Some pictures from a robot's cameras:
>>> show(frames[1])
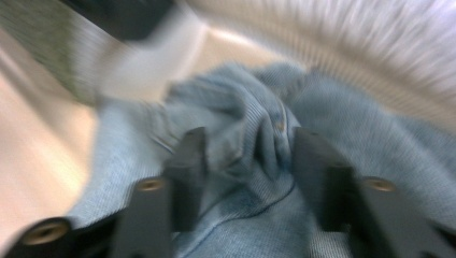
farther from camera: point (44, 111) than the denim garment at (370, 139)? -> Yep
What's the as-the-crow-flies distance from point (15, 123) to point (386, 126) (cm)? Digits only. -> 30
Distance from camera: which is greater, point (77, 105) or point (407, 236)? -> point (77, 105)
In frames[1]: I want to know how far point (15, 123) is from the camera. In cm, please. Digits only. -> 21
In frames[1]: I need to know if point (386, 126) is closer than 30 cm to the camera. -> Yep
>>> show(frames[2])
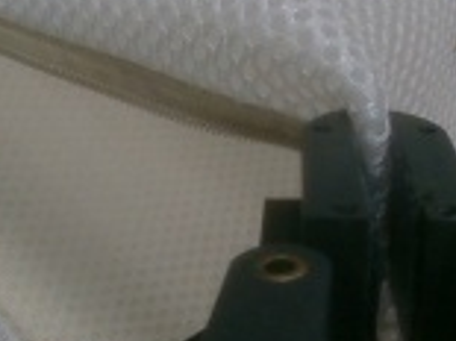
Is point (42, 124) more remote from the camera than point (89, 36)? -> Yep
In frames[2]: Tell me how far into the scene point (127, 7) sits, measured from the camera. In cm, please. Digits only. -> 14
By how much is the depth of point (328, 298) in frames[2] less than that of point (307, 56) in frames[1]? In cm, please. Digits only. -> 11
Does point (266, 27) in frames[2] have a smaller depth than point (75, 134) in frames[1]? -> Yep
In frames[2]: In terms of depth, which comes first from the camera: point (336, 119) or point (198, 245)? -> point (336, 119)
